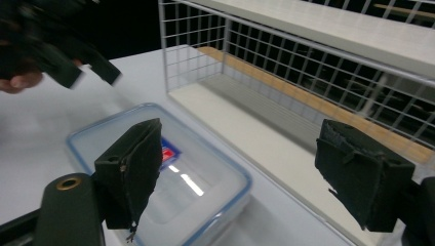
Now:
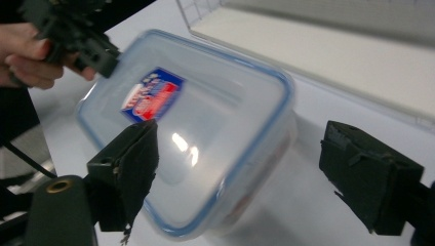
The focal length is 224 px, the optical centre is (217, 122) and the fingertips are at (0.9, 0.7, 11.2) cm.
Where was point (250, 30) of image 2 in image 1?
[218, 112]
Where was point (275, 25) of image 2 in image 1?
[237, 113]
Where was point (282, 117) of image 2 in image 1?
[244, 196]
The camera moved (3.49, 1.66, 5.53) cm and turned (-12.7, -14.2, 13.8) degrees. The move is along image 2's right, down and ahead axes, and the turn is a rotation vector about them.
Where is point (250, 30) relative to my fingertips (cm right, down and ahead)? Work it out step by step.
Same point in image 1: (218, 112)
Lens distortion: small
With the camera's turn undone = (218, 112) rotated by (12.7, 14.2, -13.8) degrees = (267, 53)
Disparity in y = 53 − 30 = 23 px
Pixels from centre = 53 − 122 = -69 px
Depth = (focal length × move down − pixels from centre × move ahead) ÷ disparity = (224 × 1.66 − (-69) × 5.53) ÷ 23 = (371.84 − (-381.57)) ÷ 23 = 753.41 ÷ 23 = 32.8 cm
Right of the camera ≈ 5.0 cm
Down from the camera ≈ -13.7 cm
From the fingertips = (right, down, depth) − fingertips = (5.0, -13.7, 32.8) − (0.9, 0.7, 11.2) = (4.1, -14.4, 21.6) cm
Between the fingers? no
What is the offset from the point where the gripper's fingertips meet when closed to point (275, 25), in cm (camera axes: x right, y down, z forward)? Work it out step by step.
Same point in image 1: (237, 113)
Lens distortion: small, but there's too little parallax to triangulate reliably
Depth ≈ 31.4 cm
Right of the camera ≈ 8.2 cm
Down from the camera ≈ -13.8 cm
From the fingertips = (right, down, depth) − fingertips = (8.2, -13.8, 31.4) − (0.9, 0.7, 11.2) = (7.3, -14.5, 20.2) cm
Between the fingers? no
